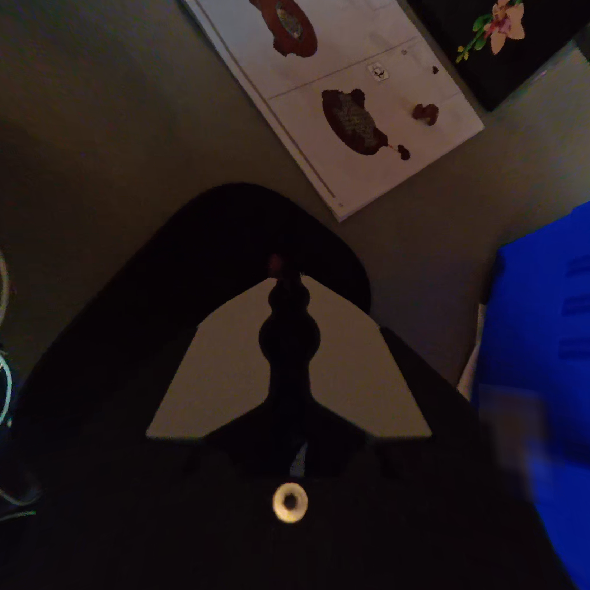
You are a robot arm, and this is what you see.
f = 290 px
Query: Tell me the distance between the camera and the point at (x=439, y=24). (Unit: cm) Number only.
Result: 25.4
Query: Need depth of the point at (x=436, y=195) from the camera. (Unit: cm) Number only.
Result: 22.5
Query: Can you tell me whether the point at (x=257, y=365) or the point at (x=102, y=119) is closer to the camera?
Result: point at (x=257, y=365)
Query: how far the point at (x=102, y=119) from the point at (x=539, y=56)
(Unit: cm) Number only.
Result: 30.1
